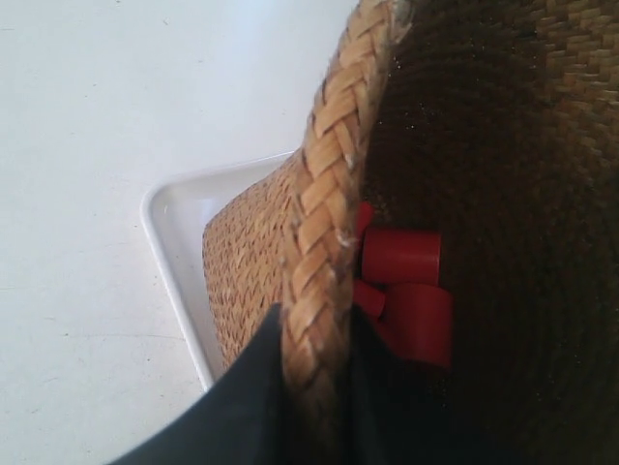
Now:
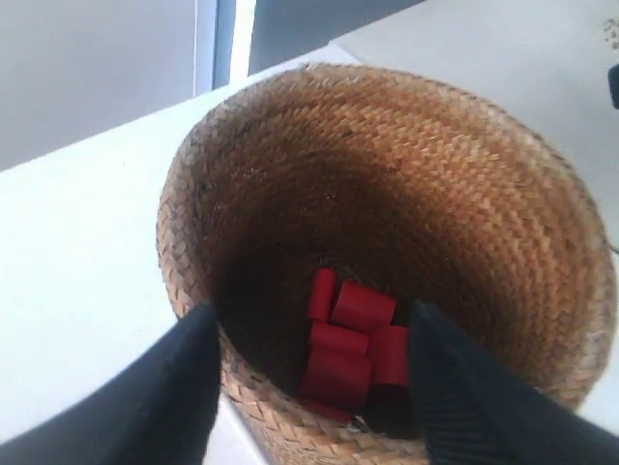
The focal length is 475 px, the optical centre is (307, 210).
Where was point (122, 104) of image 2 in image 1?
out of view
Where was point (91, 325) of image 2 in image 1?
[35, 196]
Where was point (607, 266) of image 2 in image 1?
out of view
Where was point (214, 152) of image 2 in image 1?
out of view
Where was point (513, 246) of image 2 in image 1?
out of view
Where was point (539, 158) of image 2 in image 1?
out of view
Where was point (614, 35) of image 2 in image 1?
out of view
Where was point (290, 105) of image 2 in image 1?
out of view
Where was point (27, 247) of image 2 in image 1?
out of view
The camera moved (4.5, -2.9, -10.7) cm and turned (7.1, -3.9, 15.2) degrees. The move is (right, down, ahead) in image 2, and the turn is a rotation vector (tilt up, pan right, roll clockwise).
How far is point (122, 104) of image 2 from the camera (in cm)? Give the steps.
Match in image 1: out of view, so can't triangulate
Depth by eye: about 102.0 cm
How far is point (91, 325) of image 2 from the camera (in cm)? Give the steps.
Match in image 1: (35, 196)
Lens distortion: small
With the camera's turn undone = (35, 196) rotated by (-7.1, 3.9, -15.2) degrees = (86, 320)
Shift in x = 86 - 91 = -5 px, too small to triangulate
Depth by eye: about 44.8 cm
